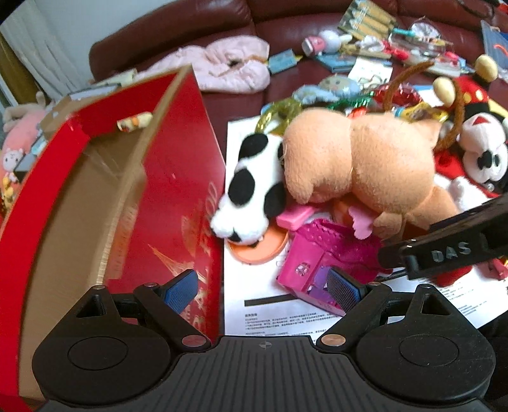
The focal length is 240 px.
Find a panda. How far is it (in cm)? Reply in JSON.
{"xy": [254, 196], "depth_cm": 29.3}
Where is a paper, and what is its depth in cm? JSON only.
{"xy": [367, 72], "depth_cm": 58.3}
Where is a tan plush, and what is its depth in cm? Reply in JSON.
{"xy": [376, 157], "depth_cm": 21.1}
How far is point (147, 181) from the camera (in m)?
0.177
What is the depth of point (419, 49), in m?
0.590
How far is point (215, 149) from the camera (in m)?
0.390
